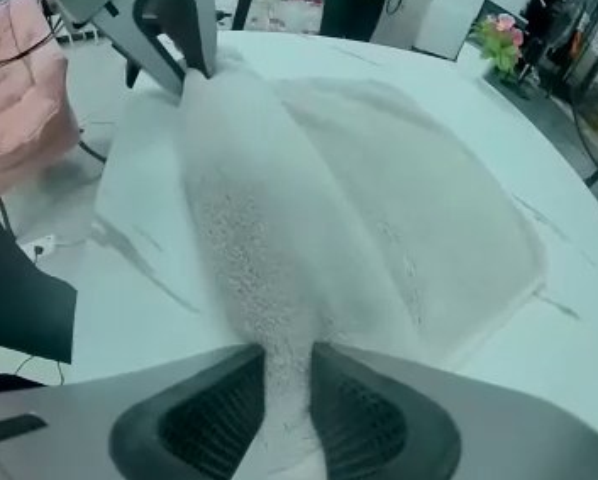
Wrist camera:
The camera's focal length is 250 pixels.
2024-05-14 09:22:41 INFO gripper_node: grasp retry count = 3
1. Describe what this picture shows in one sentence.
A pale cloth is being folded on a white marble-patterned table, with a gripper's two jaws holding it in the foreground and another gripper at its far end.
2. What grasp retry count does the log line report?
3 retries
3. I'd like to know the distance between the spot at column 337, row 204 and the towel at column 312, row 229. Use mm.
about 25 mm
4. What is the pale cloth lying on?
A white table
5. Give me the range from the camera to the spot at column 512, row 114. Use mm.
about 387 mm
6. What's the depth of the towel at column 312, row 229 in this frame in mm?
about 147 mm
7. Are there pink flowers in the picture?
Yes, there are pink flowers at the upper right.
